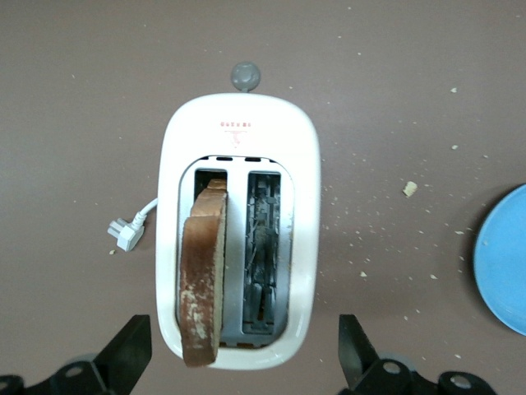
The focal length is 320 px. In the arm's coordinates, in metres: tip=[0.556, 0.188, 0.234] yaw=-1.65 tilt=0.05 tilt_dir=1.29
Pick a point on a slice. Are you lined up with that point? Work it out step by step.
Slice: at (201, 267)
Where the gripper would land: (259, 266)
Error right in the picture ≈ -0.025 m
Error up in the picture ≈ 0.026 m
Picture right, in the arm's axes = (cos(yaw), sin(yaw)) = (cos(-1.65), sin(-1.65)) = (-0.079, -0.997)
Picture up, in the arm's axes = (-sin(yaw), cos(yaw)) = (0.997, -0.079)
Move = error right · picture right + error up · picture up = -0.025 · (-0.079, -0.997) + 0.026 · (0.997, -0.079) = (0.028, 0.023) m
Target = tip + move = (0.556, 0.188) + (0.028, 0.023) = (0.584, 0.211) m
Distance to move = √(0.028² + 0.023²) = 0.036 m
Lined up (within 0.02 m)? 0.036 ≥ 0.02, so no
